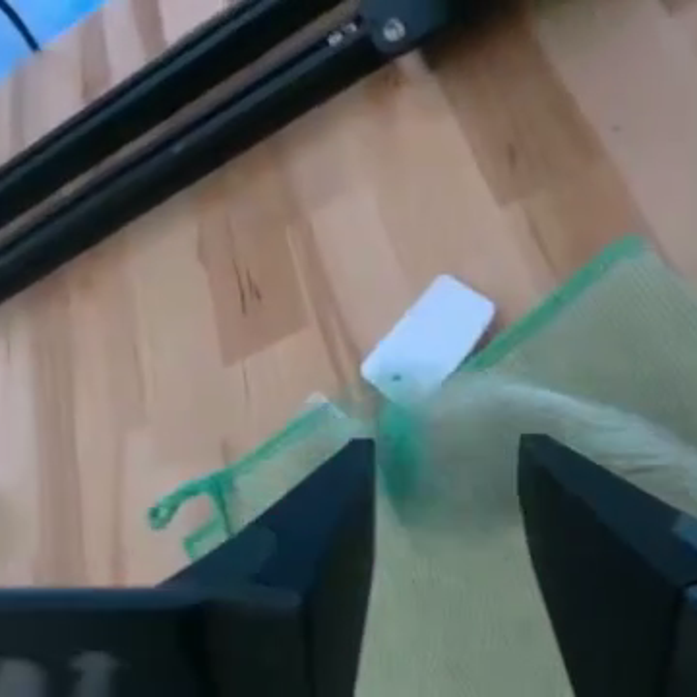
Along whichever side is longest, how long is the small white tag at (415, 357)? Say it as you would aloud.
two inches
